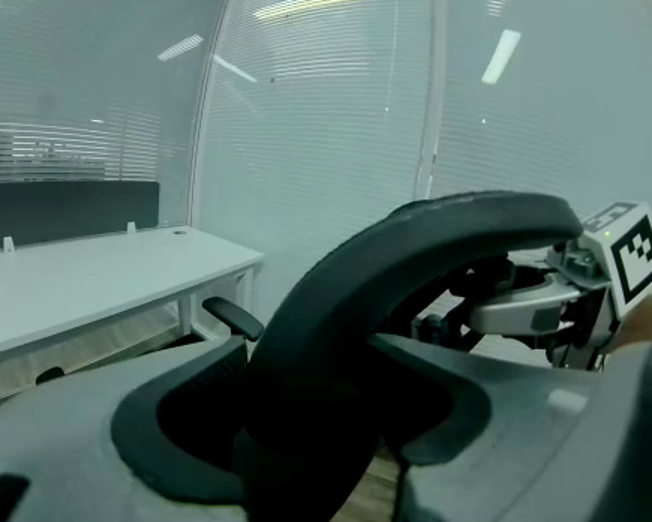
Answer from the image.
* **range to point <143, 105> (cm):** 71
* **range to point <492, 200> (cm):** 6
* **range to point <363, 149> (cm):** 78
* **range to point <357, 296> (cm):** 7
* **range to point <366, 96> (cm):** 72
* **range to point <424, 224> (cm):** 7
